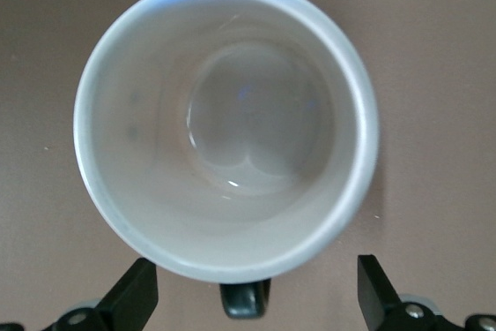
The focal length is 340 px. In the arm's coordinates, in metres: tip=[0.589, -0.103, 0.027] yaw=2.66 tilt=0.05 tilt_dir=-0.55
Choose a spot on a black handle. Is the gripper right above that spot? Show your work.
Black handle: at (244, 300)
Where the gripper would land: (257, 260)
Error right in the image ≈ -0.002 m
Error up in the image ≈ 0.000 m
Image right, in the arm's axes = (cos(yaw), sin(yaw)) = (cos(2.66), sin(2.66)) = (-0.886, 0.463)
Image up, in the arm's axes = (-sin(yaw), cos(yaw)) = (-0.463, -0.886)
Move = error right × image right + error up × image up = -0.002 × (-0.886, 0.463) + 0.000 × (-0.463, -0.886) = (0.002, -0.001) m
Target = tip + move = (0.589, -0.103) + (0.002, -0.001) = (0.591, -0.104) m
Length of the move = √(0.002² + (-0.001)²) = 0.002 m
Lined up (within 0.02 m)? 0.002 < 0.02, so yes
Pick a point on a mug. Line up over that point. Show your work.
Mug: at (226, 119)
Where the gripper would land: (257, 260)
Error right in the image ≈ -0.020 m
Error up in the image ≈ 0.066 m
Image right, in the arm's axes = (cos(yaw), sin(yaw)) = (cos(2.66), sin(2.66)) = (-0.886, 0.463)
Image up, in the arm's axes = (-sin(yaw), cos(yaw)) = (-0.463, -0.886)
Move = error right × image right + error up × image up = -0.020 × (-0.886, 0.463) + 0.066 × (-0.463, -0.886) = (-0.013, -0.068) m
Target = tip + move = (0.589, -0.103) + (-0.013, -0.068) = (0.576, -0.171) m
Length of the move = √((-0.013)² + (-0.068)²) = 0.069 m
Lined up to begin with (within 0.02 m)? 0.069 ≥ 0.02, so no
